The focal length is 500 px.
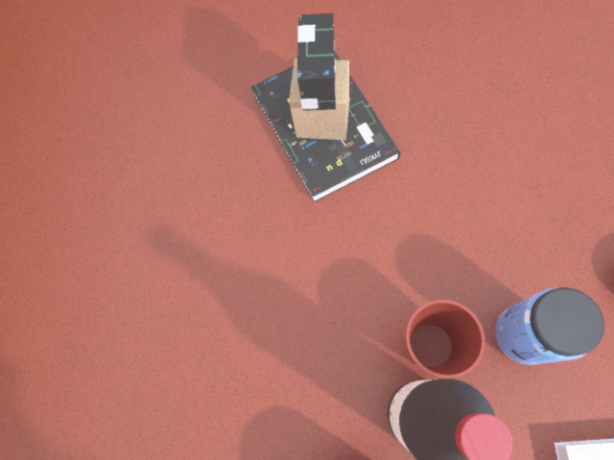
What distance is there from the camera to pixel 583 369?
58.6cm

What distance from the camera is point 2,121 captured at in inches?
29.80

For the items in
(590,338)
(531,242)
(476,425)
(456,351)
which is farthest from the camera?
(531,242)

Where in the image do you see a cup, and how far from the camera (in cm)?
[445,338], 60.5 cm

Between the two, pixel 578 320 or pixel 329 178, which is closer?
pixel 578 320

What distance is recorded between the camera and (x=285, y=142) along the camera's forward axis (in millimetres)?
683

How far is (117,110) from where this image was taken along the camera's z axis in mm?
746

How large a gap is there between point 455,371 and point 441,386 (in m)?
0.125

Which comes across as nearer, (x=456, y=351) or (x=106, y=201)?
(x=456, y=351)

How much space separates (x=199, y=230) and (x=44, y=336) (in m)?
0.241

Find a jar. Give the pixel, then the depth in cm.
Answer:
(551, 327), 47.7 cm

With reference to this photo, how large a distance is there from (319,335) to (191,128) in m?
0.350

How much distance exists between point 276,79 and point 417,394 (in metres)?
0.483

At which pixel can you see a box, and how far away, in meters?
(317, 61), 0.533 meters

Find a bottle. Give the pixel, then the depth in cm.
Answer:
[447, 422], 34.9 cm

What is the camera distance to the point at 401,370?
0.602 m

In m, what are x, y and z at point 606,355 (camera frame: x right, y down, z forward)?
(0.353, 0.147, 0.588)

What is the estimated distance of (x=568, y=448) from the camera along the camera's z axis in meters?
0.533

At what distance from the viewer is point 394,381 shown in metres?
0.599

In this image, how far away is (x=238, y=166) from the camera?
2.302 ft

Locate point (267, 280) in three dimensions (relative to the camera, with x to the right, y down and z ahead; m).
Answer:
(-0.052, 0.065, 0.649)
